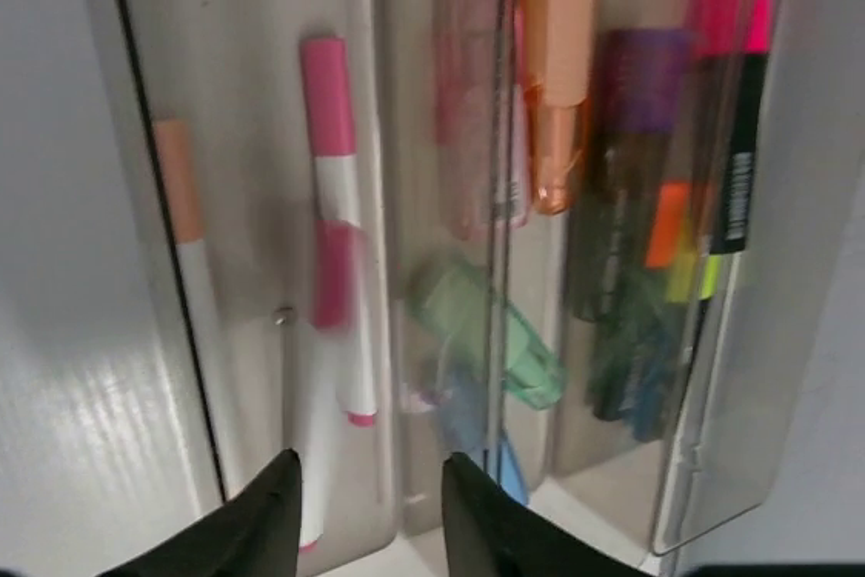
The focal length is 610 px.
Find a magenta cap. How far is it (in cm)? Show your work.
Pixel: (322, 56)
Endpoints: (305, 100), (349, 95)
Apparent size = √((349 − 305)² + (100 − 95)²) = 44 px
Actual size ≈ 1.3 cm
Depth = focal length × actual size ÷ apparent size = 610 × 1.3 ÷ 44 = 18.0 cm
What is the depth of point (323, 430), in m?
0.220
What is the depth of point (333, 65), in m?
0.166
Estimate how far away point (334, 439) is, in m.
0.224
